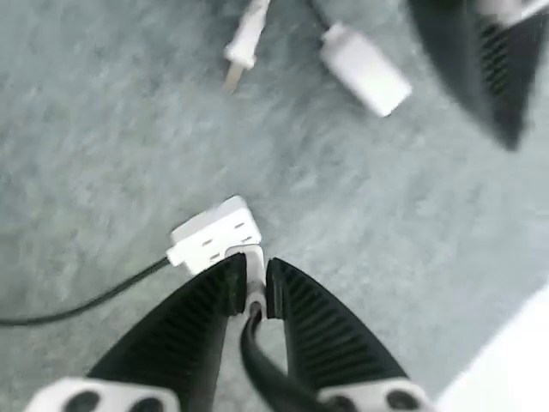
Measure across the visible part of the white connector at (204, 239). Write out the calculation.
True size ≈ 5.5 cm
Edge pixels: (168, 258), (252, 217)
Size in pixels = √((252 - 168)² + (258 - 217)²) = 93 px
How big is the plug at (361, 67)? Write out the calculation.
True size ≈ 5.6 cm
Edge pixels: (326, 32), (398, 104)
Size in pixels = √((398 - 326)² + (104 - 32)²) = 102 px
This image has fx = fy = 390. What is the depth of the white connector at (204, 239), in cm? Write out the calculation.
Distance = focal length × true size / size in pixels = 390 × 5.5 / 93 = 23.1 cm
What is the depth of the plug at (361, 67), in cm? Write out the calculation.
Distance = focal length × true size / size in pixels = 390 × 5.6 / 102 = 21.4 cm
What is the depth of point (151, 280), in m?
0.252
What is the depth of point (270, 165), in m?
0.243
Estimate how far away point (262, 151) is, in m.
0.237
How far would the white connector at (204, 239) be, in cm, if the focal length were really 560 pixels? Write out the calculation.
Distance = focal length × true size / size in pixels = 560 × 5.5 / 93 = 33.1 cm
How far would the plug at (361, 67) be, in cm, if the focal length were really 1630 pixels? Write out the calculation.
Distance = focal length × true size / size in pixels = 1630 × 5.6 / 102 = 89.5 cm
